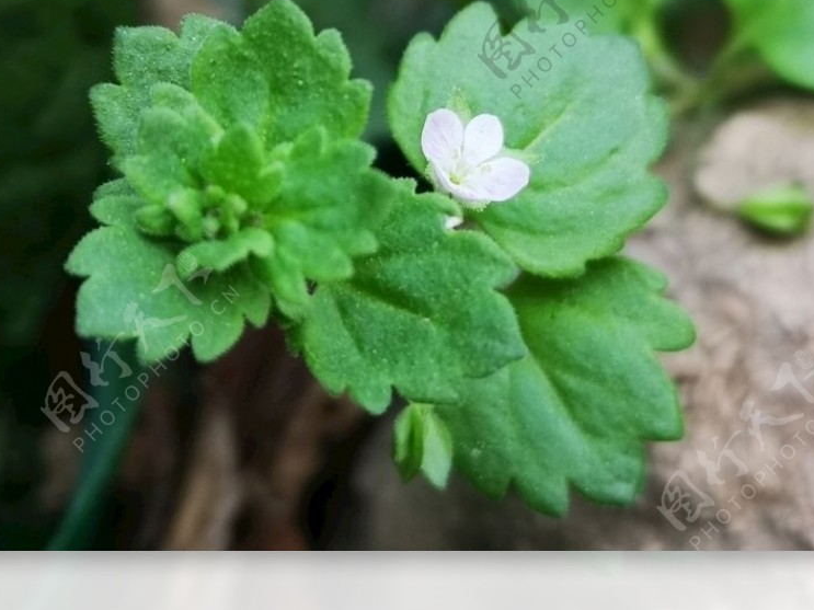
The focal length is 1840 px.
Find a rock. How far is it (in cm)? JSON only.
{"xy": [783, 355], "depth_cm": 11.7}
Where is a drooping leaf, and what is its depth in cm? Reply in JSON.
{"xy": [547, 129], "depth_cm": 10.1}
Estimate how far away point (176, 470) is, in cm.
12.5
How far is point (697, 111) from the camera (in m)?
0.130
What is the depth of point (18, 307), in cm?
12.5
